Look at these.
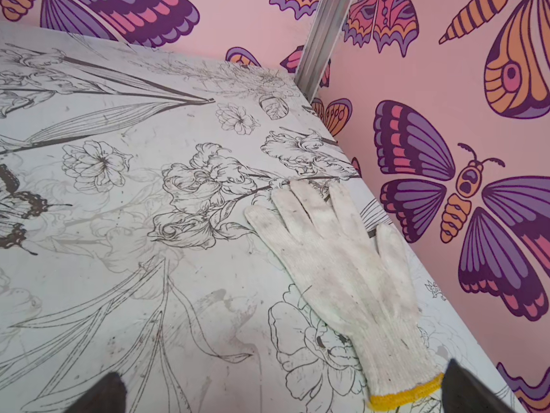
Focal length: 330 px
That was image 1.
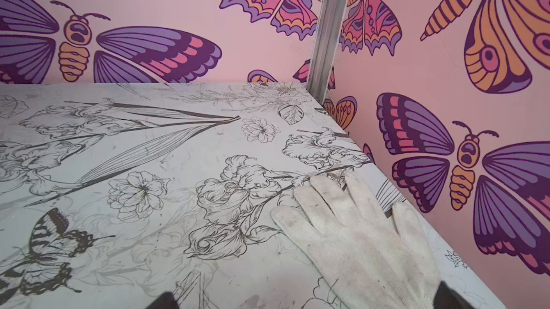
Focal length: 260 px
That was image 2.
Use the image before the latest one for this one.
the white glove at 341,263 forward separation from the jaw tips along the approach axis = 18.3 cm
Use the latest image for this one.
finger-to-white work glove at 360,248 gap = 17.8 cm
